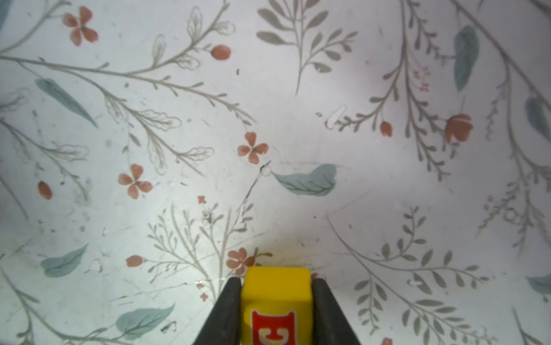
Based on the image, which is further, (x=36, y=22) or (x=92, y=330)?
(x=92, y=330)

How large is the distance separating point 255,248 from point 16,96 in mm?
122

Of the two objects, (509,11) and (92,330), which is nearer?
(509,11)

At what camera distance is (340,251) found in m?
0.105

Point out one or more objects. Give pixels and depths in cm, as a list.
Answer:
- floral mat (305, 110): 9.4 cm

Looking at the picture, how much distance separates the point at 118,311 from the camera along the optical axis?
11.2 cm

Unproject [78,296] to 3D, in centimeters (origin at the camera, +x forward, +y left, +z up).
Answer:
(11.1, 9.7, -5.7)

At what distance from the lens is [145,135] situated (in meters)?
0.097

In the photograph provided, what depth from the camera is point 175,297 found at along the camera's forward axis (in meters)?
0.110

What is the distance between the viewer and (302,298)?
0.082 metres

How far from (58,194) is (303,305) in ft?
0.386

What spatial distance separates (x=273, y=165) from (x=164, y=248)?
0.064 metres

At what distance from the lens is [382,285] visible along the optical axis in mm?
107

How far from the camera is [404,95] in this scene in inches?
3.65

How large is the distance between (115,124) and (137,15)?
0.142 ft

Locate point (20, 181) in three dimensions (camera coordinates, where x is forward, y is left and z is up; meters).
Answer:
(0.102, 0.117, -0.004)

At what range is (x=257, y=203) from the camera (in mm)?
101
